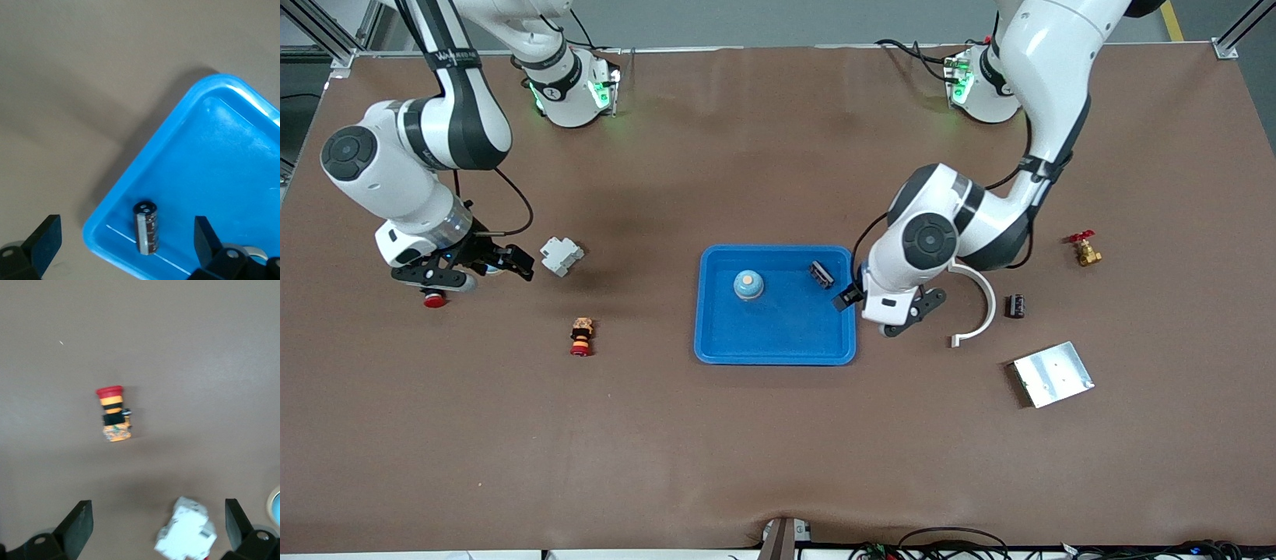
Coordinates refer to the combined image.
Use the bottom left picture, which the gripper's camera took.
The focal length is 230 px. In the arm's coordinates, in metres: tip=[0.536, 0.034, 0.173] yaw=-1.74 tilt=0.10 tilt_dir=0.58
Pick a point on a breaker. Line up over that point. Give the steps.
Breaker: pixel (186, 534)
Spot straight below the gripper: (173, 455)
Gap right in the image ≈ 0.020 m
Gap up in the image ≈ -0.105 m
Image right, in the arm's axes = (cos(yaw), sin(yaw)) = (cos(-1.74), sin(-1.74)) = (-0.168, -0.986)
Image up, in the arm's axes = (-sin(yaw), cos(yaw)) = (0.986, -0.168)
Move = gap right × image right + gap up × image up = 0.020 × (-0.168, -0.986) + (-0.105) × (0.986, -0.168) = (-0.107, -0.002) m
New position = tip + move = (0.536, 0.034) + (-0.107, -0.002) = (0.429, 0.032) m
Length of the move = √((-0.107)² + (-0.002)²) = 0.107 m
Lined up to begin with (within 0.02 m)? 0.107 ≥ 0.02, so no
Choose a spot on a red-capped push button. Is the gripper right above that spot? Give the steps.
Red-capped push button: pixel (115, 414)
Spot straight below the gripper: (173, 455)
Gap right in the image ≈ -0.079 m
Gap up in the image ≈ 0.063 m
Image right, in the arm's axes = (cos(yaw), sin(yaw)) = (cos(-1.74), sin(-1.74)) = (-0.168, -0.986)
Image up, in the arm's axes = (-sin(yaw), cos(yaw)) = (0.986, -0.168)
Move = gap right × image right + gap up × image up = -0.079 × (-0.168, -0.986) + 0.063 × (0.986, -0.168) = (0.075, 0.067) m
New position = tip + move = (0.536, 0.034) + (0.075, 0.067) = (0.611, 0.101) m
Length of the move = √(0.075² + 0.067²) = 0.101 m
Lined up (within 0.02 m)? 0.101 ≥ 0.02, so no
